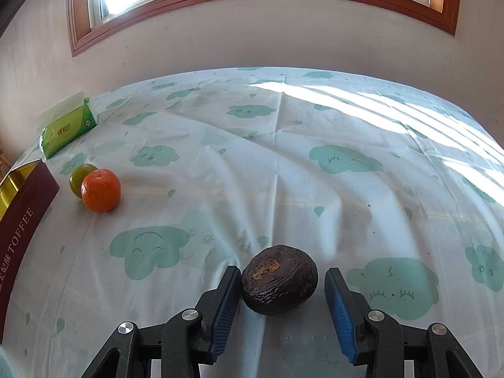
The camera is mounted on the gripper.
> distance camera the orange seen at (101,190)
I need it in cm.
~14.0cm
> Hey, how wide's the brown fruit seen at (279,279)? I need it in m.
~0.039m
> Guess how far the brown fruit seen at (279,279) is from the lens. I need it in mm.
~98mm
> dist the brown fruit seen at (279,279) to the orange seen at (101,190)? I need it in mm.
~162mm
